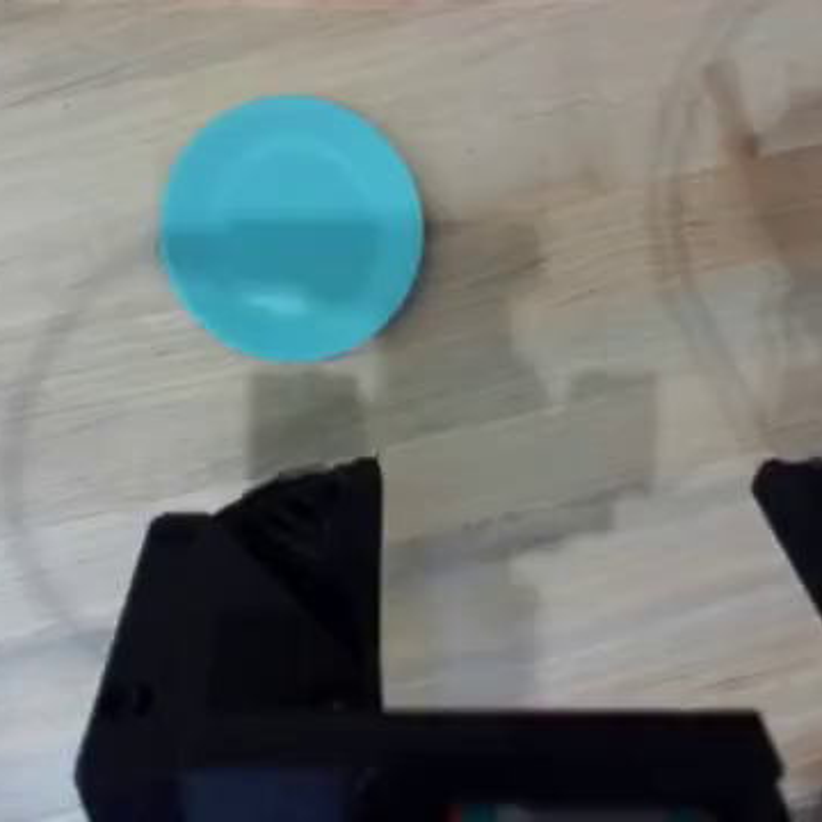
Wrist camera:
What does the teal plate measure across? Roughly is fine. Spell it out.
Five inches
How far back from the lens is the teal plate? Roughly is fine. Spell it out.
Fifteen inches
